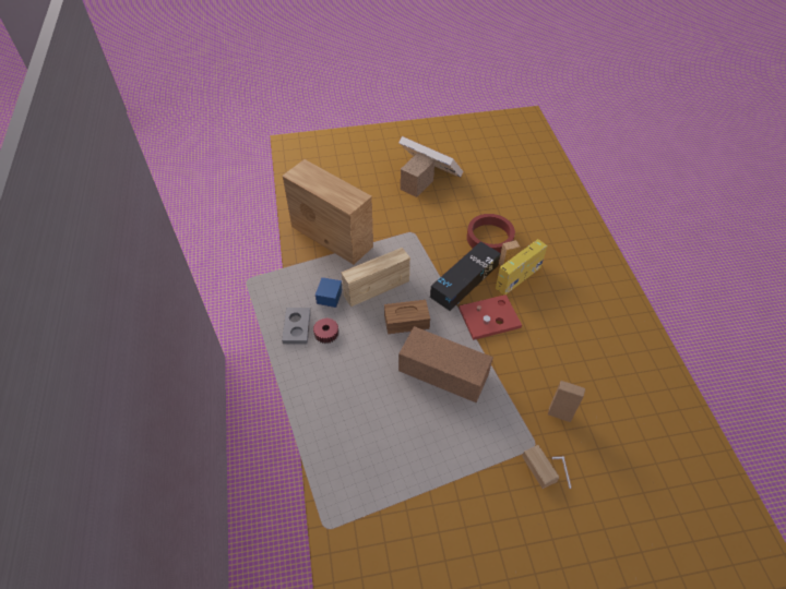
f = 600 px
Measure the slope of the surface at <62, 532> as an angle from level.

90°

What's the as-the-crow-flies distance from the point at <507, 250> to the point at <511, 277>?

2.4 in

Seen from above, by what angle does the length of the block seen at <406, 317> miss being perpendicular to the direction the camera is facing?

9°

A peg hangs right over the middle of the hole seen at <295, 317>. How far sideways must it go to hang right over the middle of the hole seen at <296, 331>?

1.3 in

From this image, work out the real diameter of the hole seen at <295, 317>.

0.9 in

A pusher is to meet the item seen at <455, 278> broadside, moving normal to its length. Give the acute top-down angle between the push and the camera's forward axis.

48°

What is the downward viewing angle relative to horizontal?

52°

